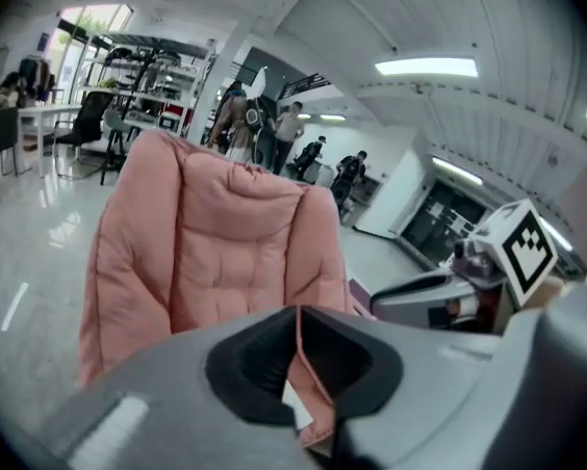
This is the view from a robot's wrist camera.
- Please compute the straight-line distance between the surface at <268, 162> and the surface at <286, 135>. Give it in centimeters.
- 162.8 cm
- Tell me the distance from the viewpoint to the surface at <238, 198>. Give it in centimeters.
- 38.9 cm
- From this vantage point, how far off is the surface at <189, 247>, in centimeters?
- 35.9 cm
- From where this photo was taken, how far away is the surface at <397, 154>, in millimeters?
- 2943 mm
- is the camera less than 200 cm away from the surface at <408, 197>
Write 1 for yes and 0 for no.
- 0
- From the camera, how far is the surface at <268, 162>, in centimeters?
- 157.8 cm
